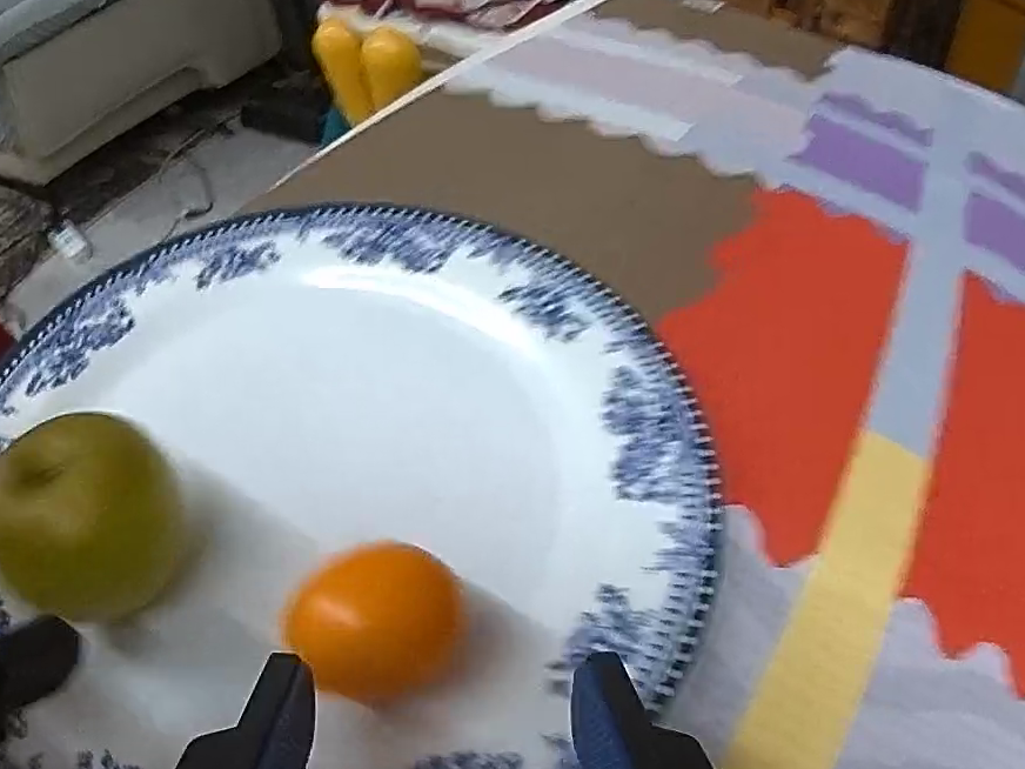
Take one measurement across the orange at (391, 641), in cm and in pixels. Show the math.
Real size ~ 3.3 cm
Endpoints: (334, 556), (425, 692)
Size in pixels = sqrt((425 - 334)**2 + (692 - 556)**2) = 164 px
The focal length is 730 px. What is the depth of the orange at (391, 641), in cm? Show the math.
Depth = focal length * real size / size in pixels = 730 * 3.3 / 164 = 14.7 cm
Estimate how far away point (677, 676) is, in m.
0.140
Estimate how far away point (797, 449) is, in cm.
18.8
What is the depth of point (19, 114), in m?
1.242
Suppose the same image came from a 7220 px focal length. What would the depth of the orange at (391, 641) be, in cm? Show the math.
Depth = focal length * real size / size in pixels = 7220 * 3.3 / 164 = 145.3 cm
